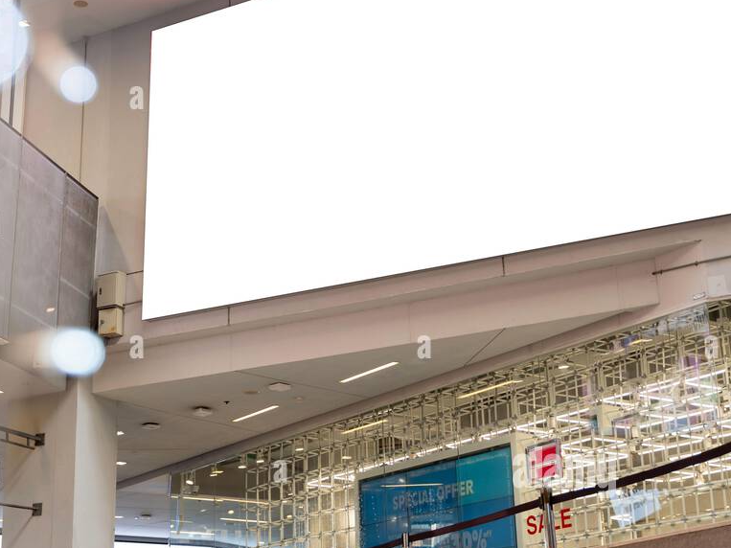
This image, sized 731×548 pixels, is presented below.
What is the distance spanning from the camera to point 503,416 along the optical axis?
41.7ft

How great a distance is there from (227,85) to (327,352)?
12.1 feet

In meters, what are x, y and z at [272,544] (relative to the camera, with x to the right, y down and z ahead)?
(-1.27, 3.68, 14.70)

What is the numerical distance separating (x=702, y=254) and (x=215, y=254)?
5545 mm

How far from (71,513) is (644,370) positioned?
6.84 metres

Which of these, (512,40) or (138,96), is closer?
(512,40)

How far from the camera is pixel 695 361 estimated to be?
11.0m

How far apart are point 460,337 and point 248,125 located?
378 cm

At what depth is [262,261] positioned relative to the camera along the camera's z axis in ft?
42.0

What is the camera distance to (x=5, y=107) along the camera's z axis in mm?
14868

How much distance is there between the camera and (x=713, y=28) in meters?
11.2

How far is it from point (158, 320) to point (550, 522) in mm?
6682

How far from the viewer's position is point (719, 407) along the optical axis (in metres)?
10.7

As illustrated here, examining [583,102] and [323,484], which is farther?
[323,484]

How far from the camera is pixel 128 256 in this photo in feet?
45.3

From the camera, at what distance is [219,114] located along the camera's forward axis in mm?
13514

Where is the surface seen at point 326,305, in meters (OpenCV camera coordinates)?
(-0.45, 0.35, 12.36)

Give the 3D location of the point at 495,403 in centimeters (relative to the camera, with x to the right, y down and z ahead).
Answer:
(151, 152, 1284)

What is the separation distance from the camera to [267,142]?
43.1 ft

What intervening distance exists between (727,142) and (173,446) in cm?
916

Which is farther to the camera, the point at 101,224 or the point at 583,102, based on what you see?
the point at 101,224
